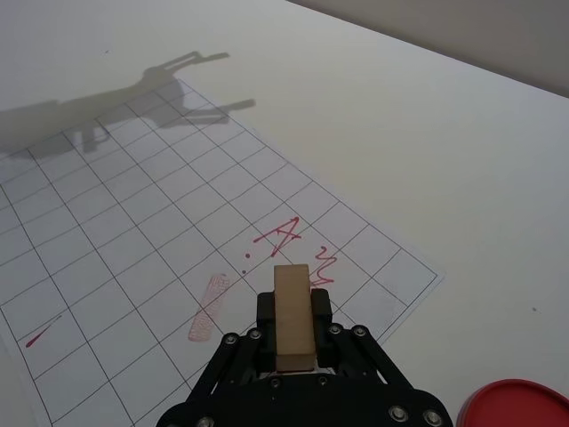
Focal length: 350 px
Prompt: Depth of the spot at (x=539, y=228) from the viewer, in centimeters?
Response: 23.1 cm, roughly.

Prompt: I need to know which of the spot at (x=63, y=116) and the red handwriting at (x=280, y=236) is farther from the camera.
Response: the spot at (x=63, y=116)

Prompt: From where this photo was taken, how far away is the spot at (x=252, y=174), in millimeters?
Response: Approximately 263 mm.

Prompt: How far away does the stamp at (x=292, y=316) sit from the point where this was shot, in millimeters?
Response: Roughly 156 mm from the viewpoint.

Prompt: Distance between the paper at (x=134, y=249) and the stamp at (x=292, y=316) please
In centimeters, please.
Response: That's roughly 13.2 cm.

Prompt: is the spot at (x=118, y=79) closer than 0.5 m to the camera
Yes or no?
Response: Yes

